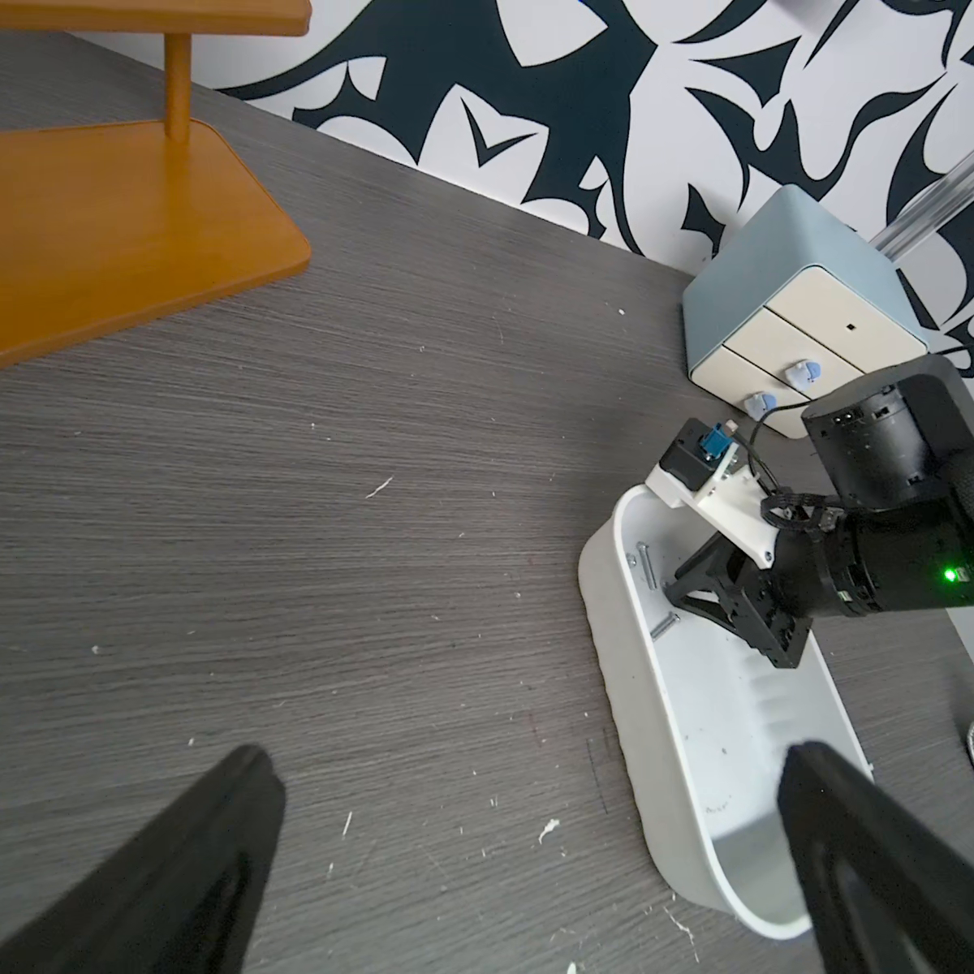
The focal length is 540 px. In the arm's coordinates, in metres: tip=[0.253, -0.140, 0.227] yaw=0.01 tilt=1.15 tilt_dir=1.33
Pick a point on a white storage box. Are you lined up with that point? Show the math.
White storage box: pixel (709, 708)
Where the gripper would land if lowered vertically: (292, 846)
Offset right in the image ≈ 0.274 m
Offset up in the image ≈ 0.085 m
Image right, in the arm's axes = (cos(yaw), sin(yaw)) = (cos(0.01), sin(0.01)) = (1.000, 0.010)
Image up, in the arm's axes = (-sin(yaw), cos(yaw)) = (-0.010, 1.000)
Move = offset right × image right + offset up × image up = 0.274 × (1.000, 0.010) + 0.085 × (-0.010, 1.000) = (0.273, 0.088) m
Target = tip + move = (0.253, -0.140) + (0.273, 0.088) = (0.526, -0.052) m
Distance to move = √(0.273² + 0.088²) = 0.287 m
Lined up (within 0.02 m)? 0.287 ≥ 0.02, so no
